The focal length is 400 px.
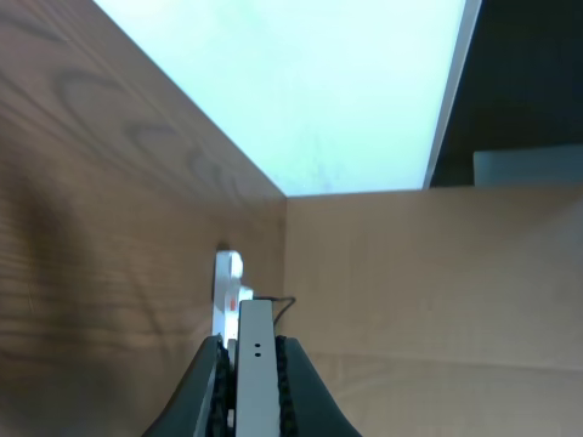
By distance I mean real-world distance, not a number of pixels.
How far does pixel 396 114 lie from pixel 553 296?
1.885 ft

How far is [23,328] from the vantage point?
0.966 feet

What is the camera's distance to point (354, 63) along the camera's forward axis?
1.636 feet

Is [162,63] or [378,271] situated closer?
[162,63]

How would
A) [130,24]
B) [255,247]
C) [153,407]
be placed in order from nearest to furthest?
[130,24] < [153,407] < [255,247]

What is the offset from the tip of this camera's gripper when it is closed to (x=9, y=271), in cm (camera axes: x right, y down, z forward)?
(-20.8, 0.7, 18.9)

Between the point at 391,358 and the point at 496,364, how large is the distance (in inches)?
8.60

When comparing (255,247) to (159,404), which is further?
(255,247)

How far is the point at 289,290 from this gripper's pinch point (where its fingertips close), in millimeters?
954

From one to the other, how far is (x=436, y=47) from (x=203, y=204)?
1.251ft

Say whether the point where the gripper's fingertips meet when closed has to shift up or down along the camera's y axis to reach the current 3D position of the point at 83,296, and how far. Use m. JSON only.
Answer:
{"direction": "down", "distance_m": 0.040}

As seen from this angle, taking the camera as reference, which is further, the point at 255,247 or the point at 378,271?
the point at 378,271

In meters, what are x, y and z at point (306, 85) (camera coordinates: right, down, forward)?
(0.020, -0.184, 0.549)

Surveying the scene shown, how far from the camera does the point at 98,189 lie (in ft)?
1.259

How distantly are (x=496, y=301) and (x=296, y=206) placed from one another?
522 mm

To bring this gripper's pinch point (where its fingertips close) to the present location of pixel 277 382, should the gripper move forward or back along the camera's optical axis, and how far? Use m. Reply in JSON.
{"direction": "back", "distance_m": 0.017}

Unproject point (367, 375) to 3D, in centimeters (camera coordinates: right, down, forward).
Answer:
(17.9, 37.4, 94.9)

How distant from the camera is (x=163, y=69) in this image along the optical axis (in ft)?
1.660

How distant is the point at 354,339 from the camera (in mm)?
975

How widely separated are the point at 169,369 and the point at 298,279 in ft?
1.849

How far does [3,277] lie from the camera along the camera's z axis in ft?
0.914

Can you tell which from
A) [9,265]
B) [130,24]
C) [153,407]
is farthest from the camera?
[153,407]

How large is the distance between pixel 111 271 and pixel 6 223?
12.9 cm

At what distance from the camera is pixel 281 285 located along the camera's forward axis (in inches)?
40.70

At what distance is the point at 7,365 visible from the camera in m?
0.281

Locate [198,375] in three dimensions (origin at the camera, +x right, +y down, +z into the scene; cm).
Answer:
(-1.8, 3.0, 7.3)

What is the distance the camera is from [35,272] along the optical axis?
0.307 metres
